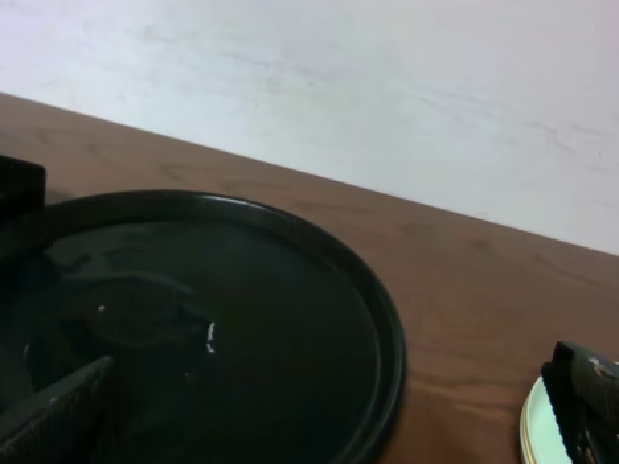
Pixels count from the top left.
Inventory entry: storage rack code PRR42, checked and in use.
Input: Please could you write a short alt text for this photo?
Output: A shiny black round pan or tray on a brown surface in front of a whitish wall, with part of a pale round item at the right edge.
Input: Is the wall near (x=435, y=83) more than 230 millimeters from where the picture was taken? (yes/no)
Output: Yes
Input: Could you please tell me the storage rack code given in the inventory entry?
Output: PRR42
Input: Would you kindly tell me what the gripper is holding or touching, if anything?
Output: The gripper doesn't appear to be holding anything, though it isn't clear whether its fingers touch the items they overlap in view.
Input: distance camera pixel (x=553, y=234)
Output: Close to 582 millimeters.
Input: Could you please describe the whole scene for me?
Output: A large, round, black pan or tray with a raised rim sits on a brown wooden-looking surface, with a plain whitish wall behind it. Part of a pale, round, plate-like object shows at the lower right. Dark shapes at the left and right edges, including what look like gripper fingers, partly block the view.
